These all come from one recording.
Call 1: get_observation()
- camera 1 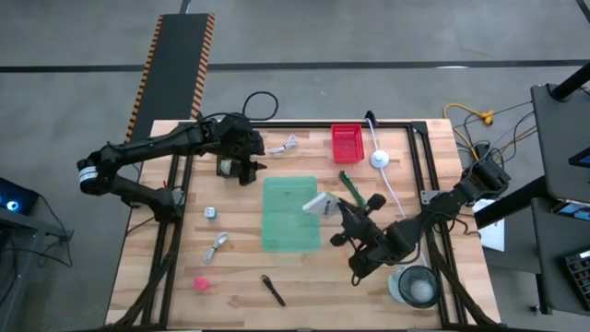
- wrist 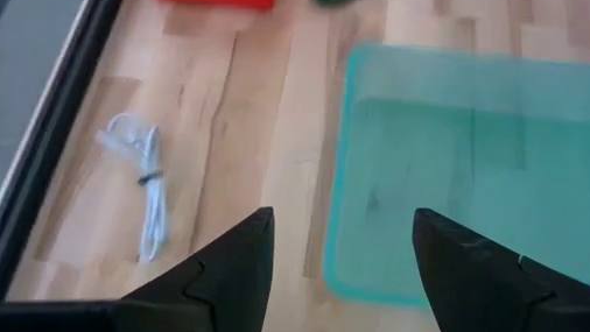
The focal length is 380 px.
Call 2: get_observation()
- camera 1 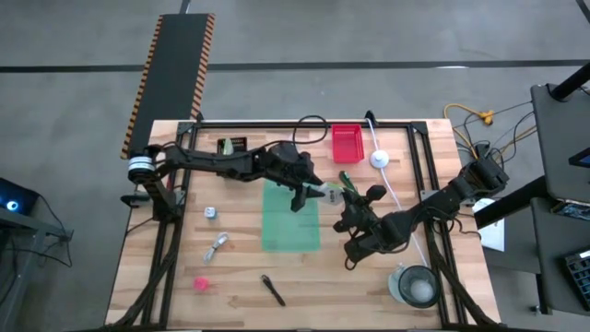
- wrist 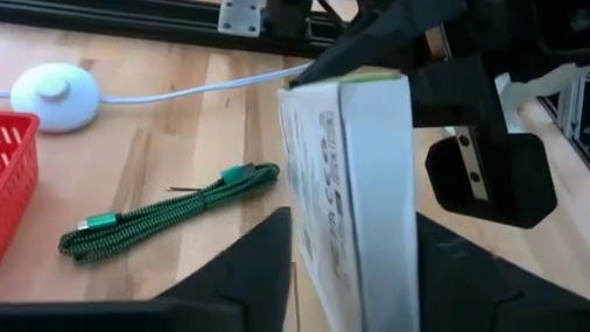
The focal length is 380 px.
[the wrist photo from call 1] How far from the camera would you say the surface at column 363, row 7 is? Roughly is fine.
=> 372 millimetres
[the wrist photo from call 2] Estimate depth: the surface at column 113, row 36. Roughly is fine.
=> 435 millimetres
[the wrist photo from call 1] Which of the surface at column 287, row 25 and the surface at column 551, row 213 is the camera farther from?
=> the surface at column 287, row 25
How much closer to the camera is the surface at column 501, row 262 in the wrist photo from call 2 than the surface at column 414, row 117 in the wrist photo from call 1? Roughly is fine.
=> 261 millimetres
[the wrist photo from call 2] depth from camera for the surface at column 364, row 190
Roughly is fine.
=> 77 millimetres
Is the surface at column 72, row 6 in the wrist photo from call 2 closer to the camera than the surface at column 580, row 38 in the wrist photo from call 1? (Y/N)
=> N
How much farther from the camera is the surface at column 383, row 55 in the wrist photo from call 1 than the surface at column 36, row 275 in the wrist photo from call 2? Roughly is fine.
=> 95 millimetres
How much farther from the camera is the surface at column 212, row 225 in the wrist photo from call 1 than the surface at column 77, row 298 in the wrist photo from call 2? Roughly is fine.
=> 60 millimetres
